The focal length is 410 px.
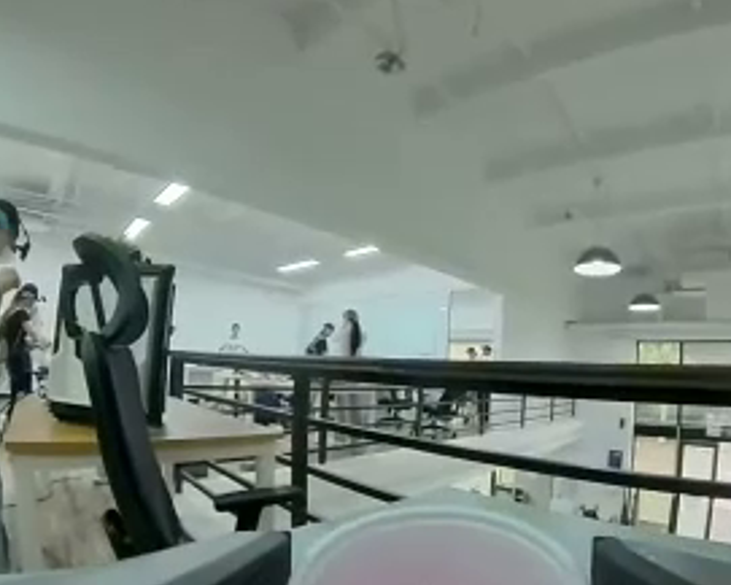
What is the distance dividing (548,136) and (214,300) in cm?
577.6

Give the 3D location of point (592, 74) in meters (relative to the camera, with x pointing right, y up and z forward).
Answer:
(2.028, 2.129, 3.291)

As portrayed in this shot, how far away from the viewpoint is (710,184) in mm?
4057

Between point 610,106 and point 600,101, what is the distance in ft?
0.479

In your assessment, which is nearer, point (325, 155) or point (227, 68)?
point (227, 68)

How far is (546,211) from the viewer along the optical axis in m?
5.651

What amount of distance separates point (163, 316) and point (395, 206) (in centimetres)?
373.3

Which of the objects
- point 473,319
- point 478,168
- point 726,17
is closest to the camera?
point 726,17

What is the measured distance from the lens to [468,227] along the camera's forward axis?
17.854 feet

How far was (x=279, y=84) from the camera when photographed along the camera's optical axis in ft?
11.426

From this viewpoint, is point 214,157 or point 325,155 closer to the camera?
point 214,157

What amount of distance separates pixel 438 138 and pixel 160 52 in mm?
3064

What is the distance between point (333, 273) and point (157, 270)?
6.189 m

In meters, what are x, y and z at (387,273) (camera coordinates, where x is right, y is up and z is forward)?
(0.363, 0.332, 7.099)

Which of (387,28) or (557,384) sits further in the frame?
(387,28)

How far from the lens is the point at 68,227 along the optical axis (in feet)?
20.954

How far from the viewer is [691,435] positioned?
5856mm

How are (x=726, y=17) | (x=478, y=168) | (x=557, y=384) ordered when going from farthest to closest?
(x=478, y=168)
(x=726, y=17)
(x=557, y=384)

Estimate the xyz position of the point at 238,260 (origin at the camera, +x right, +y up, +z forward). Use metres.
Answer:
(-2.222, 0.581, 7.238)

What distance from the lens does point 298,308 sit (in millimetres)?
7438

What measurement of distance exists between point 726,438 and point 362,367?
8121 mm

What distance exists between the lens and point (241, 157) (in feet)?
11.181

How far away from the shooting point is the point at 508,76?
11.434 feet
